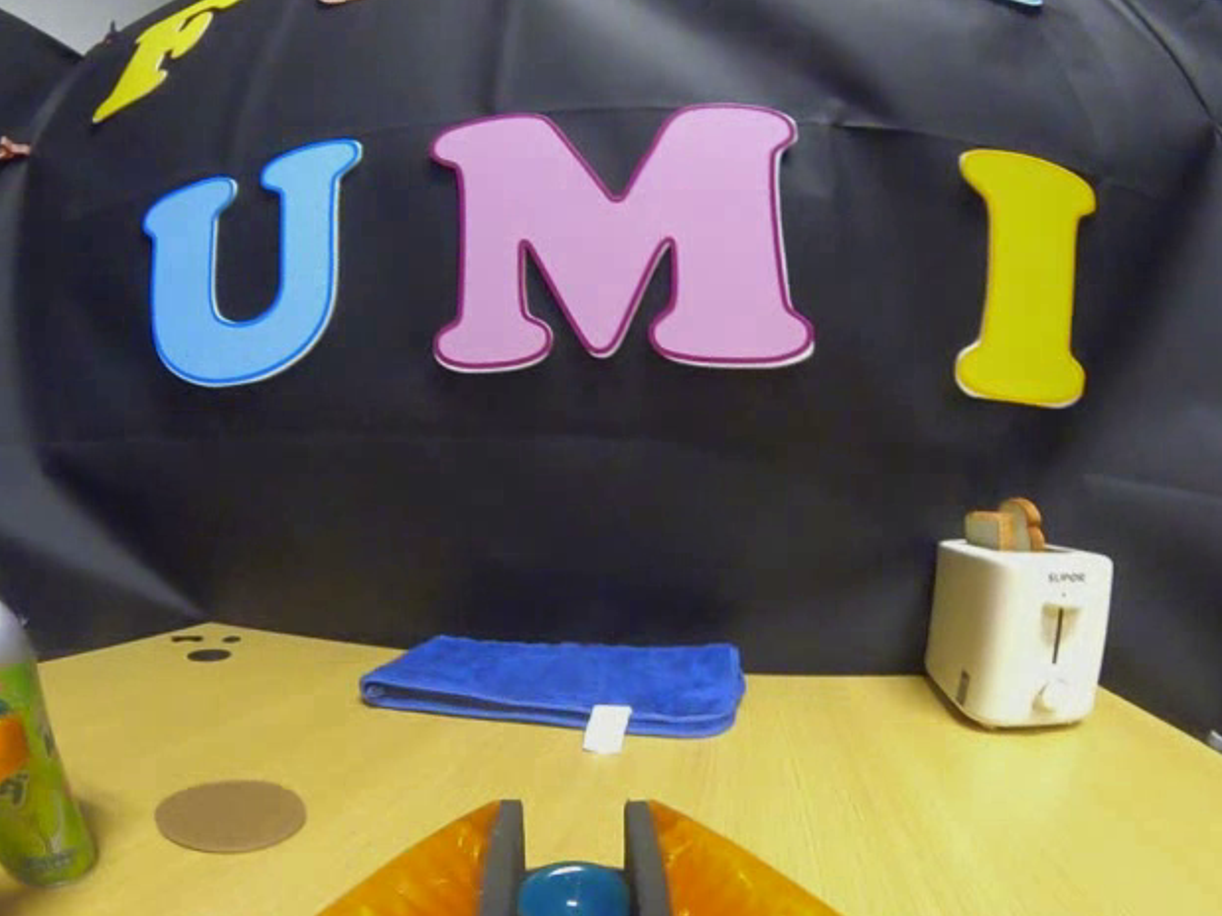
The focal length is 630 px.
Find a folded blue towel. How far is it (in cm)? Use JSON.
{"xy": [551, 686], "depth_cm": 59.6}
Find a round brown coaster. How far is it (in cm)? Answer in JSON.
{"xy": [231, 816], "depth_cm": 32.3}
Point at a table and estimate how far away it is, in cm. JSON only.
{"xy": [883, 816], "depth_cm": 33.8}
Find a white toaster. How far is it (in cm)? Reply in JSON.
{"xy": [1019, 628], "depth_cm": 42.1}
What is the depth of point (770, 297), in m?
0.57
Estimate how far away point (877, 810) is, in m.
0.35
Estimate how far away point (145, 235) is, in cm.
67.0
